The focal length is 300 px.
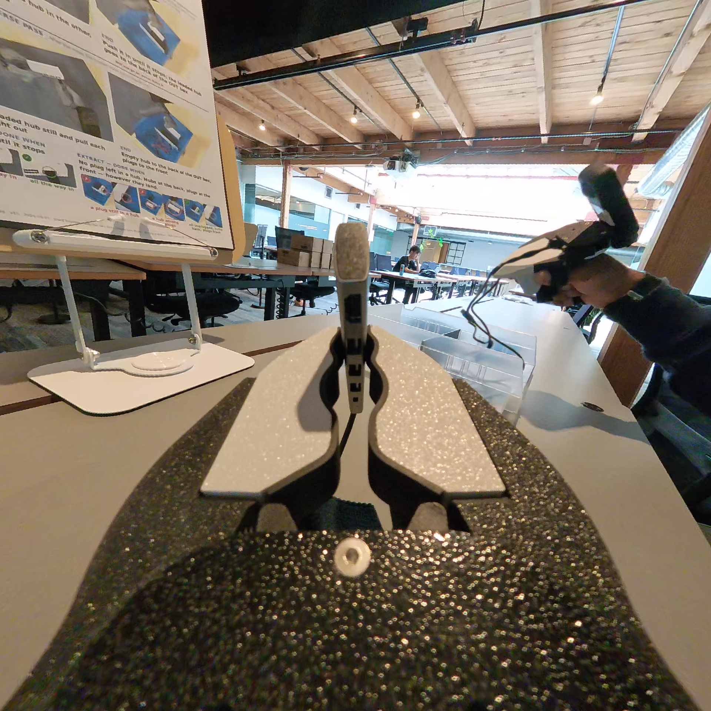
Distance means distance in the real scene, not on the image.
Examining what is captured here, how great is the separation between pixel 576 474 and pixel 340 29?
9.610 ft

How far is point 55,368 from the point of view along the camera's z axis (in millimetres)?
370

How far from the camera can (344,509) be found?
241 mm

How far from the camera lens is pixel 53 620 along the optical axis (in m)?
0.15

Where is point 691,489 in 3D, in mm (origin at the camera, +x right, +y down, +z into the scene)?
(874, 350, 777)

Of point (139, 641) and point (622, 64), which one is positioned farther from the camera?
point (622, 64)

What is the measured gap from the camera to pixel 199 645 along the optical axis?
4.0cm

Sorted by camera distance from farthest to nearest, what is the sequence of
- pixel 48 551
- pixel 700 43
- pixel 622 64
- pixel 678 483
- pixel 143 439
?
pixel 622 64, pixel 700 43, pixel 678 483, pixel 143 439, pixel 48 551

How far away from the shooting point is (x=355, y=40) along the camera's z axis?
371.7cm

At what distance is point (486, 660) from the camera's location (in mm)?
39

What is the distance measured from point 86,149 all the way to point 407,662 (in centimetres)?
52.3

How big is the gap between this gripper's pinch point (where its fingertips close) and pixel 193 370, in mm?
365

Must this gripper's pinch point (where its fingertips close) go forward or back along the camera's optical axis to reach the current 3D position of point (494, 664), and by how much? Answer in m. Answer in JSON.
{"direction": "back", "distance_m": 0.104}

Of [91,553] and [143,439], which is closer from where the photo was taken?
[91,553]

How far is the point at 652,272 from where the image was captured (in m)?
1.32

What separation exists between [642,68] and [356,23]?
12.440 ft

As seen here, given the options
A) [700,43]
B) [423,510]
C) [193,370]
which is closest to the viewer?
[423,510]

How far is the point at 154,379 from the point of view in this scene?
380 millimetres

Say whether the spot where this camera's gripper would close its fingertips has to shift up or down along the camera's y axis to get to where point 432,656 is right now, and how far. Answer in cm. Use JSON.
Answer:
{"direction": "down", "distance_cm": 5.1}

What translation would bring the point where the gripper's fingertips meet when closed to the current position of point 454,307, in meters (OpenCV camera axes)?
(0.548, -0.256, 1.511)

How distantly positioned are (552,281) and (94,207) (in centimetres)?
60.8

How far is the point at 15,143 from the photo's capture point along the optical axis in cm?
30.2

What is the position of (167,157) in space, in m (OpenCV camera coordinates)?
(-0.262, -0.275, 0.414)

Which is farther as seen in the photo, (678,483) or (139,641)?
(678,483)

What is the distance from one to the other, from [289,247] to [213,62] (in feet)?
5.70

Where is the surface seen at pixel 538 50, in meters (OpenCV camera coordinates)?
(1.880, -3.126, 3.062)

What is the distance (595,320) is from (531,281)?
4220 mm
